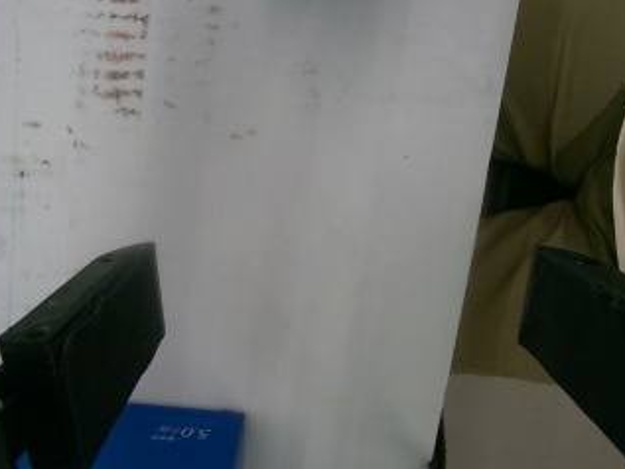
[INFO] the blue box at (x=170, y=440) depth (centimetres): 25.8
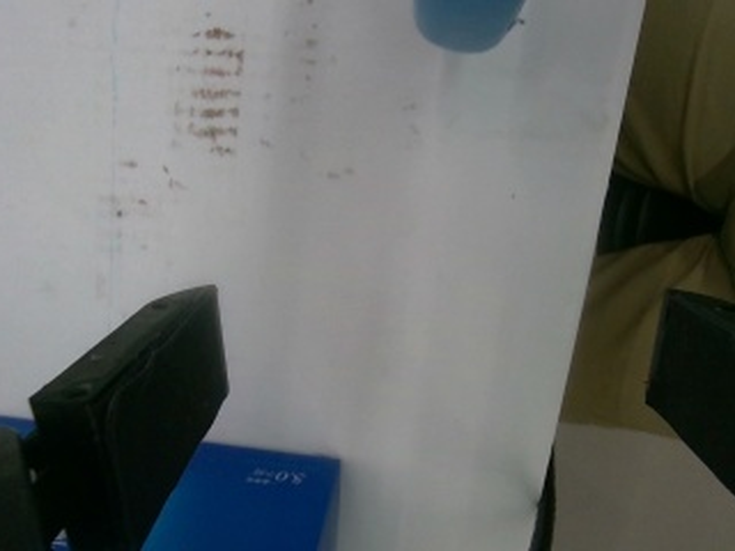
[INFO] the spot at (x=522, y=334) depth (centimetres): 30.7
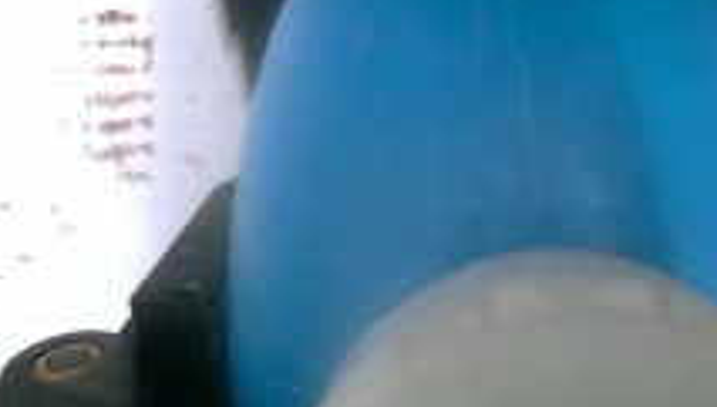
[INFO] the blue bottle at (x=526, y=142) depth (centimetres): 7.5
